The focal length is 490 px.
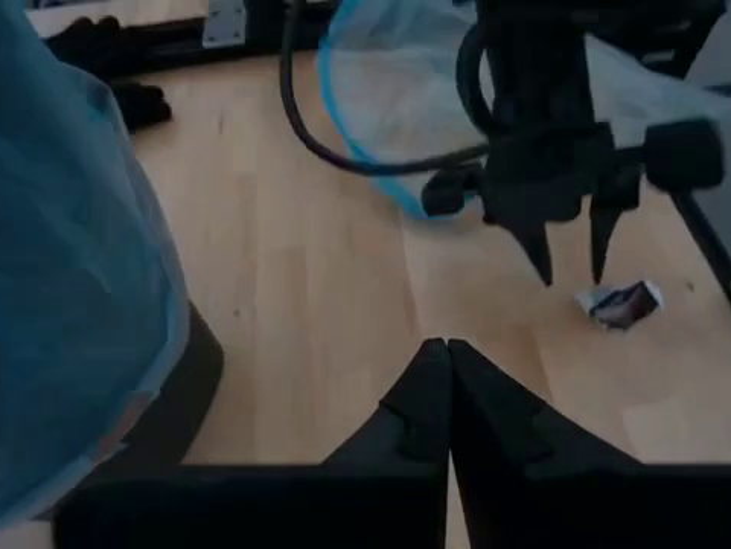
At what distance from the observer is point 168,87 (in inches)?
23.38

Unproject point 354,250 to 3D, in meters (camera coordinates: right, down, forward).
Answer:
(-0.009, -0.021, 0.434)

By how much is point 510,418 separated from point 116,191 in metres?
0.22

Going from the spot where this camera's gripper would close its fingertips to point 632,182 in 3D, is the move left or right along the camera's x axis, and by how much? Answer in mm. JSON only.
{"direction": "right", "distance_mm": 137}

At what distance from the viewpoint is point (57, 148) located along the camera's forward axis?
19.4 centimetres

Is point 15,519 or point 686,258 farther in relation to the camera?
point 686,258

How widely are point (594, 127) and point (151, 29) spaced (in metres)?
0.59

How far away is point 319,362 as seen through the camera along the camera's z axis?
0.38 metres

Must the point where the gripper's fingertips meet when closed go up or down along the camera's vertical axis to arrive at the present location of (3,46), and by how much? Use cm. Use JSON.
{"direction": "up", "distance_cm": 9.5}

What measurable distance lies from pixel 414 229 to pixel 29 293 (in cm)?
30.4

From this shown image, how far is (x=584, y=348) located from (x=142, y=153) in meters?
0.47

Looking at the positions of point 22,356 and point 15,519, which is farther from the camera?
point 15,519

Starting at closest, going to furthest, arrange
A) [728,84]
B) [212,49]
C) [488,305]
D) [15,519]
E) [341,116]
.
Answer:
1. [15,519]
2. [488,305]
3. [341,116]
4. [212,49]
5. [728,84]

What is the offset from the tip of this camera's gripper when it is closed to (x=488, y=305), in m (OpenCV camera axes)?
(0.080, 0.005, 0.281)

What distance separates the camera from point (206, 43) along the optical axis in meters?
0.60

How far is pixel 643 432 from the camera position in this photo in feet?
1.06

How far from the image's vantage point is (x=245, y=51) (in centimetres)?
60.3

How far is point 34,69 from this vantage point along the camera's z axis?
0.609 feet

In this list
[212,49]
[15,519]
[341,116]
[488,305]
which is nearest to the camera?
[15,519]

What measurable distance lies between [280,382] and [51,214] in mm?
219

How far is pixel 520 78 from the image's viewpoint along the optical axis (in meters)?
0.25

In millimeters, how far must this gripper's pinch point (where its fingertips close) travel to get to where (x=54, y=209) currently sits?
166

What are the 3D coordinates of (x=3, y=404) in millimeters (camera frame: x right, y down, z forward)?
(-139, 51, 201)

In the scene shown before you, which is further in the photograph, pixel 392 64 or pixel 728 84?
pixel 728 84

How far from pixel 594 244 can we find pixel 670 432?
0.14m

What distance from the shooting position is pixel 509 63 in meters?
0.26

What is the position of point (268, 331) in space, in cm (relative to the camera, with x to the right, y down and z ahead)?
(-7.6, 4.6, 40.2)
